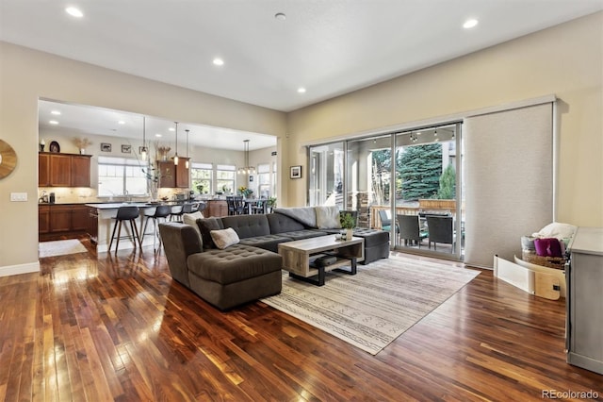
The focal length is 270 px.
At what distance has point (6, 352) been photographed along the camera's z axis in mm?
2096

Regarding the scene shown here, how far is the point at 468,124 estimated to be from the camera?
4562mm

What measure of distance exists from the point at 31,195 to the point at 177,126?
4.38m

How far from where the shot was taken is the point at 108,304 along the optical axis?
3033 mm

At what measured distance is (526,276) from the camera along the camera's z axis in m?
3.39

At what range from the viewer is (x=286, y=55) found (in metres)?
4.43

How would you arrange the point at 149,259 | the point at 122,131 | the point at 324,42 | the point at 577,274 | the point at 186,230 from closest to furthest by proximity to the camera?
1. the point at 577,274
2. the point at 186,230
3. the point at 324,42
4. the point at 149,259
5. the point at 122,131

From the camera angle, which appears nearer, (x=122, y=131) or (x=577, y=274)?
(x=577, y=274)

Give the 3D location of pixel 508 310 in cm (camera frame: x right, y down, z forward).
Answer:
(216, 115, 285)

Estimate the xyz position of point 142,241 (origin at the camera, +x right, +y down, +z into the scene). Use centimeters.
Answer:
(-381, 96, 656)

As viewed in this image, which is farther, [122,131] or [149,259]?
[122,131]

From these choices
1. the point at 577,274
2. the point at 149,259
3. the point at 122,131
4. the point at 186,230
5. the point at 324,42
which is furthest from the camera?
the point at 122,131

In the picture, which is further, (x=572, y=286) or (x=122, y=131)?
(x=122, y=131)

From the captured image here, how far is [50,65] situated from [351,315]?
578 cm

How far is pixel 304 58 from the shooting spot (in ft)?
14.9

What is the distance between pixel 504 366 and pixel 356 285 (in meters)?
1.81

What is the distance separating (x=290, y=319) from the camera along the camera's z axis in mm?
2656

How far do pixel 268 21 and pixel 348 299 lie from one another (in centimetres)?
361

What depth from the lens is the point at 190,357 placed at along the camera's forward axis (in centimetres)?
204

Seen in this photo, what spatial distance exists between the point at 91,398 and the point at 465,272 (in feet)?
15.1

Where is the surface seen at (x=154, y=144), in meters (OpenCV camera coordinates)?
(-5.42, -2.06, 10.05)

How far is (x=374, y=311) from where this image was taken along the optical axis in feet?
9.23

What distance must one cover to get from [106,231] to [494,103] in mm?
7783
